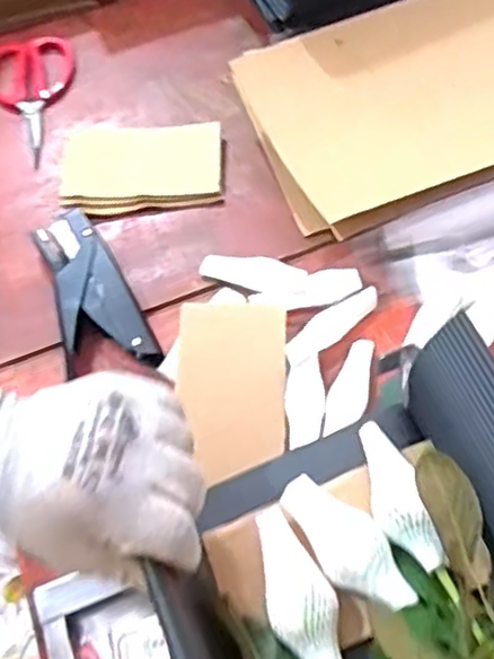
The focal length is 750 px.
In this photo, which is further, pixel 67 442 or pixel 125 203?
pixel 125 203

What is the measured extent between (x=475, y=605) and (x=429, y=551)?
0.03 metres

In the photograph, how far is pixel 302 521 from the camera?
0.41 meters

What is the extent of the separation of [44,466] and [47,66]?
1.779 ft

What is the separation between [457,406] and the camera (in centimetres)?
37.8

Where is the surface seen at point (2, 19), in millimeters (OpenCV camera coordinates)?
(-259, -330, 775)

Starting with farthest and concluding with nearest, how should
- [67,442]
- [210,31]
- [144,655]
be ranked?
1. [210,31]
2. [144,655]
3. [67,442]

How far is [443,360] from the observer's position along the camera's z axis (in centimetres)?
37.2

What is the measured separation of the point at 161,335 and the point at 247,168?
18.6 centimetres

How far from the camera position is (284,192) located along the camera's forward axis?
659 mm

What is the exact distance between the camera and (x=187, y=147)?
674mm

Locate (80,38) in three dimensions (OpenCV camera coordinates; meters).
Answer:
(-0.175, -0.307, 0.770)

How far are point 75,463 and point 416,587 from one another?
17.9 cm

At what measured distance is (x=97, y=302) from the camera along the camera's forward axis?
59.6 cm

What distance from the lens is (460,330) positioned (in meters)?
0.36

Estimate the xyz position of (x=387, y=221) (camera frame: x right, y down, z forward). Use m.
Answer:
(0.110, -0.085, 0.582)

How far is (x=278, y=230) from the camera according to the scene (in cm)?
64.1

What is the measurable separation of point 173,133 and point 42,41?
0.20 meters

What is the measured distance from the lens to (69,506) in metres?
0.33

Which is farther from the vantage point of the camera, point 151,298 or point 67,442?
point 151,298

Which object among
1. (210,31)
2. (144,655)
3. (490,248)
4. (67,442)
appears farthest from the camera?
(210,31)

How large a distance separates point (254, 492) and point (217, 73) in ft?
1.51

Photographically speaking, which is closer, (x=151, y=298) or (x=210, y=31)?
(x=151, y=298)
